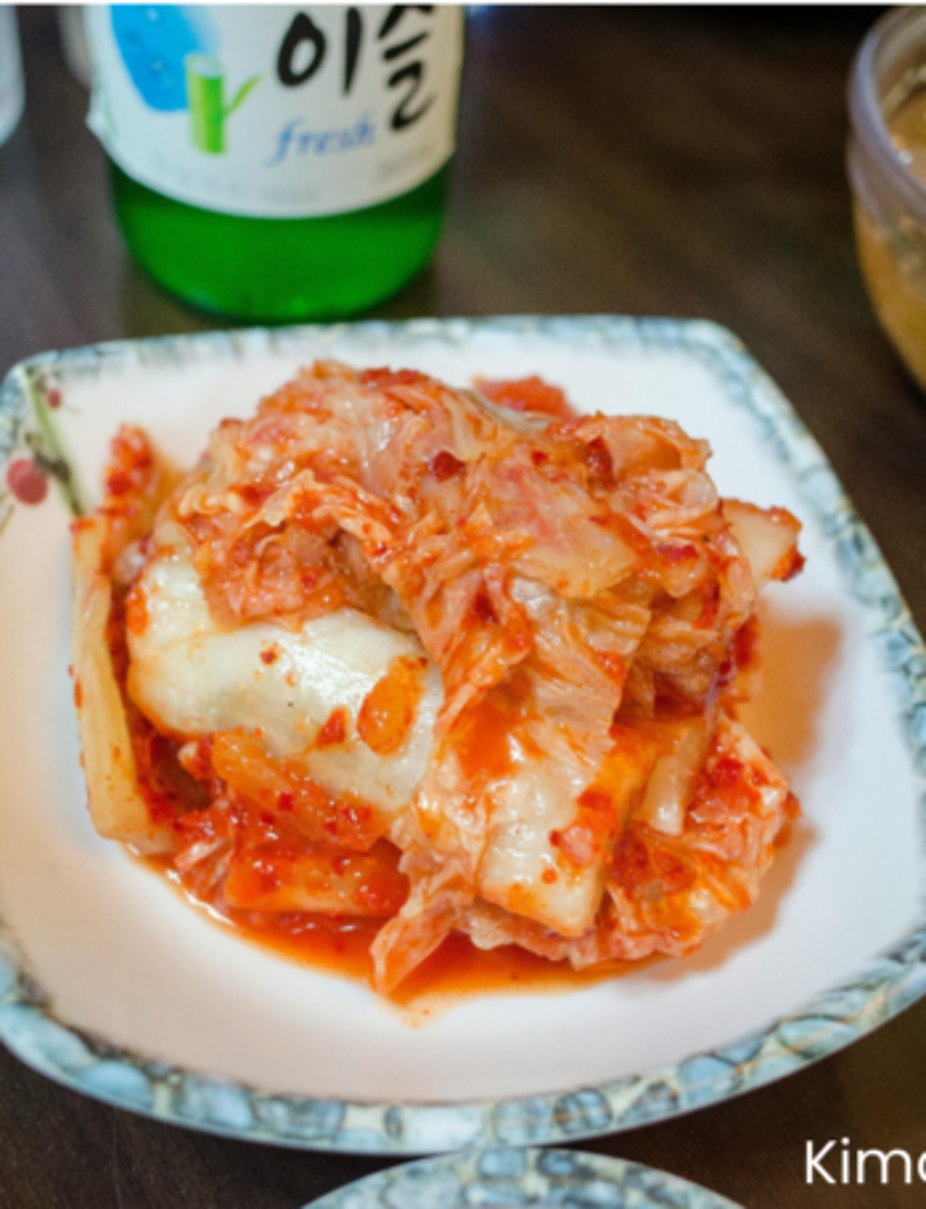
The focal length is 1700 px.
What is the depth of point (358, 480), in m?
0.26
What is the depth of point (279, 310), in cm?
36.6
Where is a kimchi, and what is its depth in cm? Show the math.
Position in the image: (435, 670)
Edge pixels: (75, 596), (784, 781)
Size in the image = √((784 − 75)² + (781 − 596)²) = 733 px
Physical size ≈ 11.0 cm
Distance from the camera = focal length × physical size ÷ size in the image = 1700 × 11.0 ÷ 733 = 25.5 cm
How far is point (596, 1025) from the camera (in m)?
0.24
